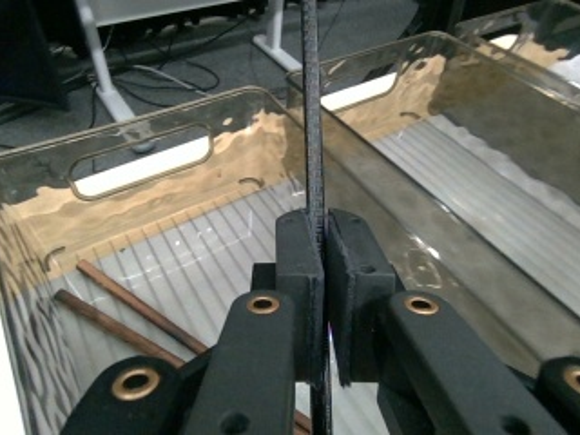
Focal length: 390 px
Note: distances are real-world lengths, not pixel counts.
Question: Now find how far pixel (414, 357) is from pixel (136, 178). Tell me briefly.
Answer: Just about 22 cm.

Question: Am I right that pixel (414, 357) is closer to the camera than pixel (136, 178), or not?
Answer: Yes

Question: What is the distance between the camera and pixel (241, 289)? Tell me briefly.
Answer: 23 cm.

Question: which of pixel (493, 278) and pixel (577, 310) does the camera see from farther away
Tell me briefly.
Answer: Pixel (577, 310), I'd say.

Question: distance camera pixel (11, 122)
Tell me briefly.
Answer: That's 137 cm.

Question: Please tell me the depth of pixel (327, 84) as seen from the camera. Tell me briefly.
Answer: Maybe 28 cm.

